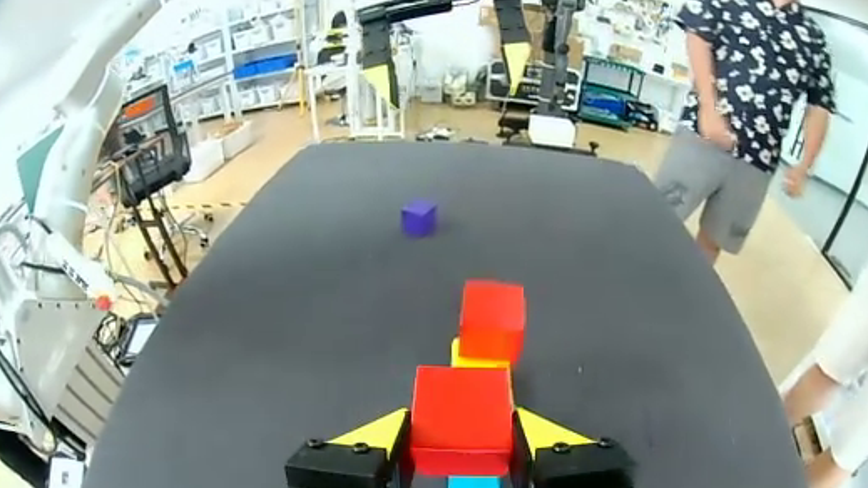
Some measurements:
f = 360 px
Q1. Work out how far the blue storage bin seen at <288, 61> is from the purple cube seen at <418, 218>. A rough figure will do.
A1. 417 cm

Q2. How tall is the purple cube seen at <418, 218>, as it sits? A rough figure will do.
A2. 3 cm

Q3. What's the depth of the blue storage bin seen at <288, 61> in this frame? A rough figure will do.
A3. 302 cm

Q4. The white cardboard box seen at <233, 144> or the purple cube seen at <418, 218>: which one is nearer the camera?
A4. the purple cube

